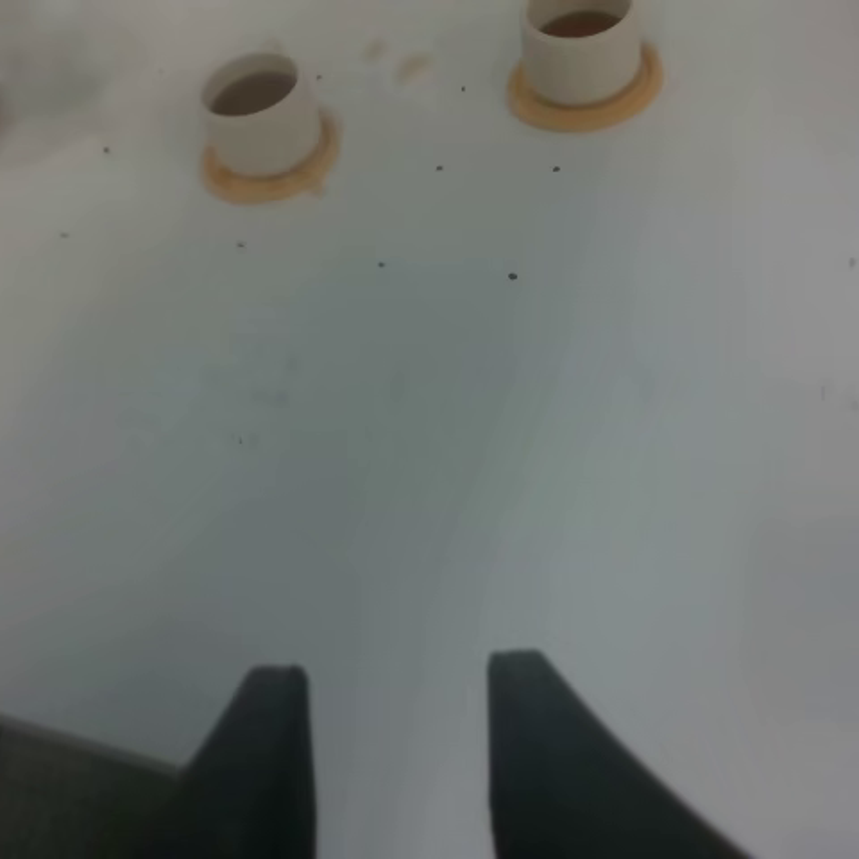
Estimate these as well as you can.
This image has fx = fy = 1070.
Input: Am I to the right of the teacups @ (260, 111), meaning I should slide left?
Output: Yep
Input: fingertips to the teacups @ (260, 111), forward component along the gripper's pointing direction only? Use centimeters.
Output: 45 centimetres ahead.
